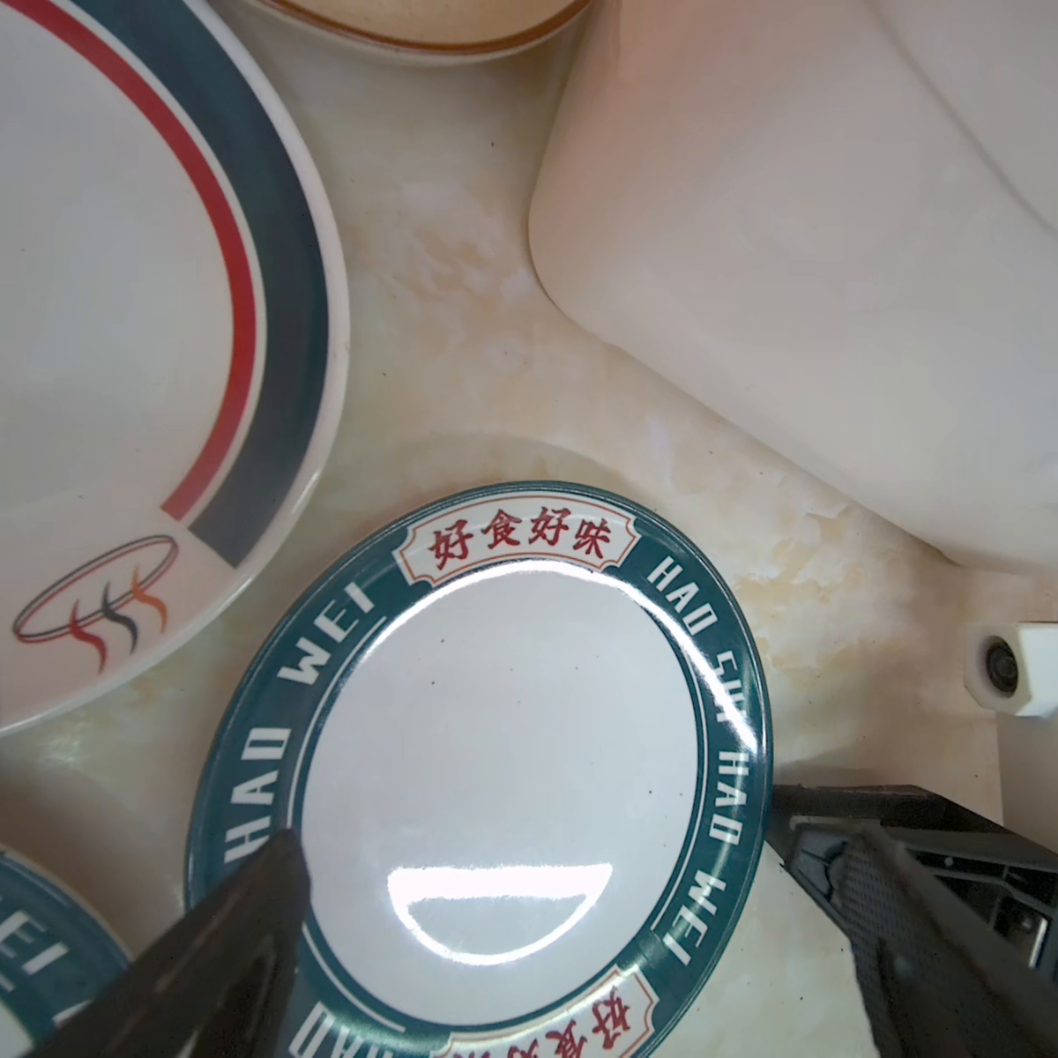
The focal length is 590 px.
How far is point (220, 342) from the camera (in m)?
0.15
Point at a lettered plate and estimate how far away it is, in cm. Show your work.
Location: (476, 771)
Endpoints: (204, 770), (769, 770)
Size in pixels = 769 - 204 = 565 px
True size ≈ 18.5 cm
Depth = focal length × true size / size in pixels = 590 × 18.5 / 565 = 19.3 cm
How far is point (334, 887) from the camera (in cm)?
16.5
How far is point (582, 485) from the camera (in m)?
0.19
